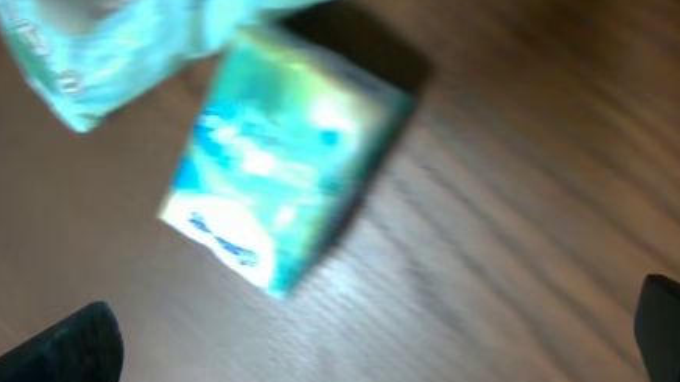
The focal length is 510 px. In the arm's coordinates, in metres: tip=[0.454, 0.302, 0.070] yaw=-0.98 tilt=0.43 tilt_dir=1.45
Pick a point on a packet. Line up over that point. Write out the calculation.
Packet: at (300, 119)
Where the gripper would land: (439, 222)
Gap right in the picture ~ -0.034 m
Gap up in the picture ~ 0.035 m
Picture right, in the arm's axes = (cos(yaw), sin(yaw)) = (cos(-0.98), sin(-0.98)) = (0.557, -0.830)
Picture up, in the arm's axes = (-sin(yaw), cos(yaw)) = (0.830, 0.557)
Move = gap right * picture right + gap up * picture up = -0.034 * (0.557, -0.830) + 0.035 * (0.830, 0.557) = (0.010, 0.048) m
Target = tip + move = (0.454, 0.302) + (0.010, 0.048) = (0.464, 0.350) m
Distance to move = sqrt(0.010**2 + 0.048**2) = 0.049 m
Lined up before the move (within 0.02 m)? 0.049 >= 0.02, so no
